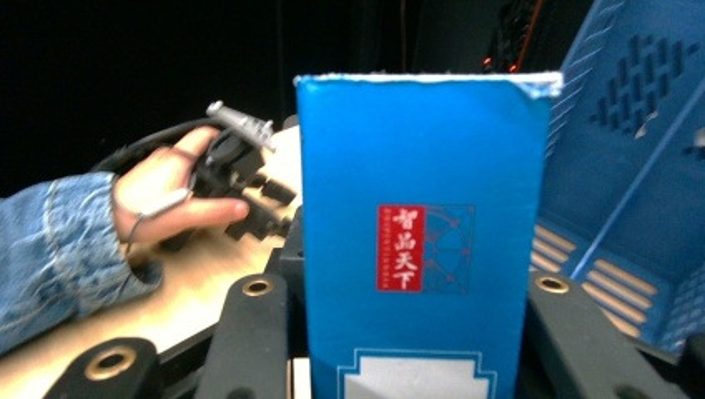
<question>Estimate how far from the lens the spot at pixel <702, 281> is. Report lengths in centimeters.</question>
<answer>approximately 33.1 cm</answer>
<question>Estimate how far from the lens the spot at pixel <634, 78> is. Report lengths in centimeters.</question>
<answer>approximately 33.2 cm</answer>
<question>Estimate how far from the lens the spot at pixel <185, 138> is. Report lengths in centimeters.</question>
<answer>approximately 33.6 cm</answer>
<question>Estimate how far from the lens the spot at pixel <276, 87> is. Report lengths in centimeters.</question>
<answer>approximately 151.6 cm</answer>
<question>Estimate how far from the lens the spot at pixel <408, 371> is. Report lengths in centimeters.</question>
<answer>approximately 6.6 cm</answer>
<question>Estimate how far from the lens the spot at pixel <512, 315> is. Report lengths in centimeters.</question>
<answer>approximately 6.2 cm</answer>
